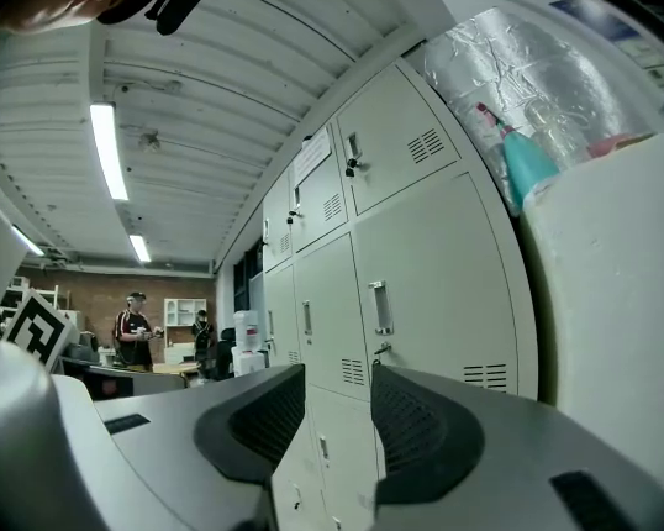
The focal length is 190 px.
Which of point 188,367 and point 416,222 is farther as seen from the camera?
point 188,367

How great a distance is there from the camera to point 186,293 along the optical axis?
4118mm

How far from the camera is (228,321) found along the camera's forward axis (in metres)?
3.887

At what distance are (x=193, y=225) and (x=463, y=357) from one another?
383.1cm

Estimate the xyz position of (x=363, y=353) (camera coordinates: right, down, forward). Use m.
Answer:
(0.072, 0.203, 0.400)

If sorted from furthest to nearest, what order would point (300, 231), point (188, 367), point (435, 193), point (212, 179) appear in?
point (212, 179), point (188, 367), point (300, 231), point (435, 193)

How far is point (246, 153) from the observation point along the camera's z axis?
1802 millimetres

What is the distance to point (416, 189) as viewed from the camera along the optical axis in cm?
34.3

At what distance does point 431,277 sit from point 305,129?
182.6 cm

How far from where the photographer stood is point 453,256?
280 mm

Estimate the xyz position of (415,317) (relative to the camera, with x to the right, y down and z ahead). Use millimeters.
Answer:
(154, 96, 320)

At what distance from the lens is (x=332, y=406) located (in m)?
0.453

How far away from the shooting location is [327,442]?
447 millimetres

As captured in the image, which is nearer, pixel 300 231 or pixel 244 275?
pixel 300 231

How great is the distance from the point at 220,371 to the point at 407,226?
3231mm

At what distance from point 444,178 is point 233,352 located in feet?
7.796

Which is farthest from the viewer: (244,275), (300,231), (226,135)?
(244,275)

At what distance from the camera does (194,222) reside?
2.817 m

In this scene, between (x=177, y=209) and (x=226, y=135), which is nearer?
(x=226, y=135)

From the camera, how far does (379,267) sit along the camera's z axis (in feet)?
1.293

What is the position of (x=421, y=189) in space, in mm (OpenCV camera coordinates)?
(175, -151, 336)

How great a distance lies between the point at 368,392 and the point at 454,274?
12.50 inches

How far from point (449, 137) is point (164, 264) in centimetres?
558.7
